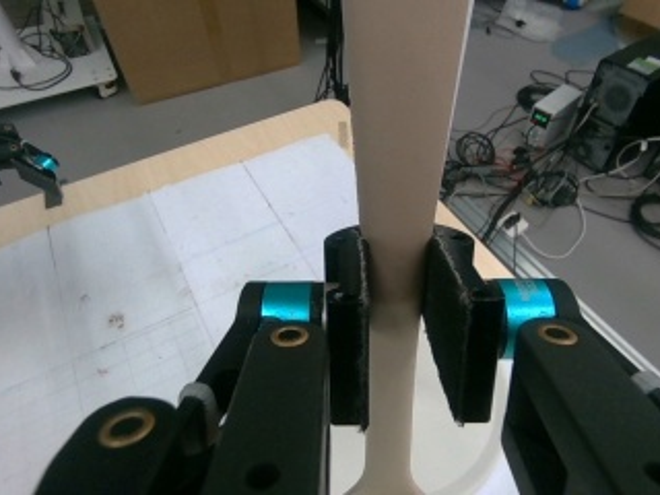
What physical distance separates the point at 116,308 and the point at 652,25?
2613mm

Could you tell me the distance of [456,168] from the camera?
1.613 meters

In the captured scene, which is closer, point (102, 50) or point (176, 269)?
point (176, 269)

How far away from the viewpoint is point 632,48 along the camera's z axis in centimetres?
138.9

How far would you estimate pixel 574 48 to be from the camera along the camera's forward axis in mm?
2158

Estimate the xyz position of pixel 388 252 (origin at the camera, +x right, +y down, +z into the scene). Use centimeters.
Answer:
(1.2, 0.1, 9.2)

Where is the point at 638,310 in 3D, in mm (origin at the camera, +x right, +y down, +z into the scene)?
(855, 175, 1201)

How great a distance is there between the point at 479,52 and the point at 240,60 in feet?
3.778

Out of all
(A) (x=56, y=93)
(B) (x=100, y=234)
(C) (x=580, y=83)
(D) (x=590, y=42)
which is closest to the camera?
(B) (x=100, y=234)

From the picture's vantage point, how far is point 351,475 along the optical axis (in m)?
0.356

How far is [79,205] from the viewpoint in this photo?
60.3 centimetres

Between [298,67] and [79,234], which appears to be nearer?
[79,234]

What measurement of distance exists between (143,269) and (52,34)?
6.440ft

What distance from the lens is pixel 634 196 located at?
4.797ft

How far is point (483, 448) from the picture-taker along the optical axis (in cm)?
36.3

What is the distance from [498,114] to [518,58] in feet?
1.647

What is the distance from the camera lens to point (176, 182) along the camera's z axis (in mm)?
606

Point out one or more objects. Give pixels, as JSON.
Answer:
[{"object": "beige ladle", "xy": [403, 155]}]
